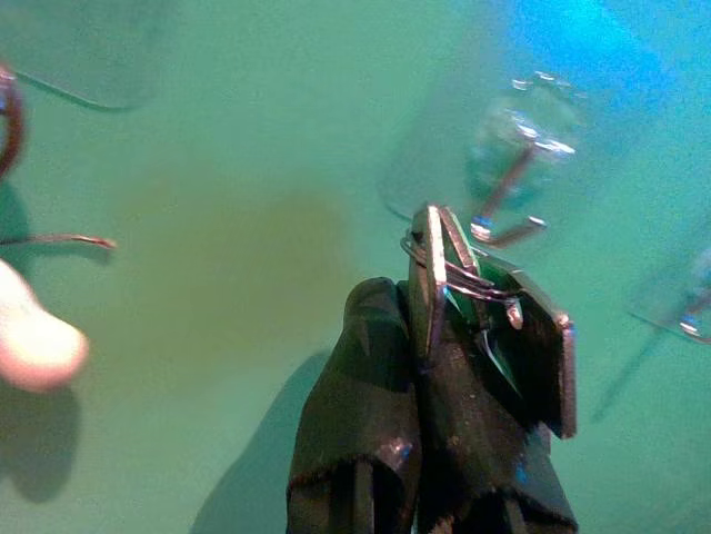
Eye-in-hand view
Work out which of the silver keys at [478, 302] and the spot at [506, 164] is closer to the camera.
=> The silver keys at [478, 302].
